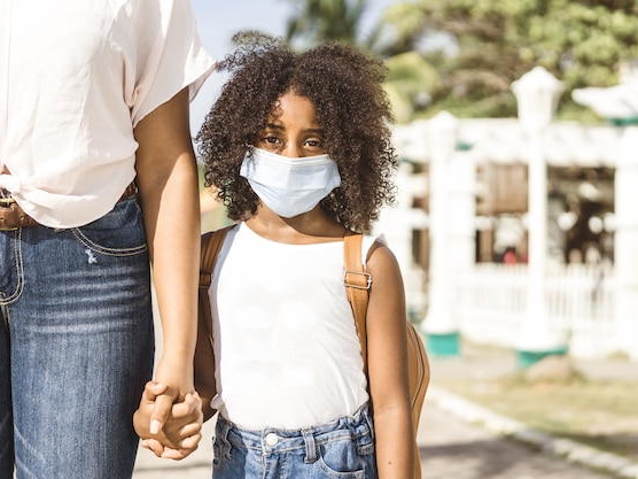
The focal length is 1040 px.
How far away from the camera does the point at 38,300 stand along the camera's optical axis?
6.13 ft

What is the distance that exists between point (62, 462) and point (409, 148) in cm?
1233

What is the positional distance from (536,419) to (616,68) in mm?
12885

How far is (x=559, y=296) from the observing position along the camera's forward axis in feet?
42.2

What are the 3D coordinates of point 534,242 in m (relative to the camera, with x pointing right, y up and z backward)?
(2.15, -0.03, -10.37)

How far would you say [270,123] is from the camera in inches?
92.6

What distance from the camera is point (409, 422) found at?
2.24 metres

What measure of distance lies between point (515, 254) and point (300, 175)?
23.1 meters

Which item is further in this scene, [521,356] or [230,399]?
[521,356]

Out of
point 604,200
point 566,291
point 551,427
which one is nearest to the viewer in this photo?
point 551,427

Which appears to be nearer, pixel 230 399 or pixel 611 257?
pixel 230 399

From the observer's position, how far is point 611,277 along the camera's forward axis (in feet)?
40.9

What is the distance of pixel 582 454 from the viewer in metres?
6.28

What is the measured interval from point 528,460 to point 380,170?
4319 mm

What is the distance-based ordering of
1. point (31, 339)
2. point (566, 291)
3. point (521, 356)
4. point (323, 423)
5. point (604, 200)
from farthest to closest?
point (604, 200) > point (566, 291) > point (521, 356) > point (323, 423) > point (31, 339)

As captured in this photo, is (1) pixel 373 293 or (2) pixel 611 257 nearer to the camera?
(1) pixel 373 293

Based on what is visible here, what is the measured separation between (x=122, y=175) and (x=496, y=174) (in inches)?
708

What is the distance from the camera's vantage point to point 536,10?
64.2 ft

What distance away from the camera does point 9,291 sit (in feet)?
6.11

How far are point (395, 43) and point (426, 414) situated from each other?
18396mm

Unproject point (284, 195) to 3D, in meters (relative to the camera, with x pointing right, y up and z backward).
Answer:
(-0.08, 0.10, -2.30)

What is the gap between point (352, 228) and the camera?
2507mm

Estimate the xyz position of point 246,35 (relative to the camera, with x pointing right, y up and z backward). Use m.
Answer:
(-0.19, 0.52, -2.65)
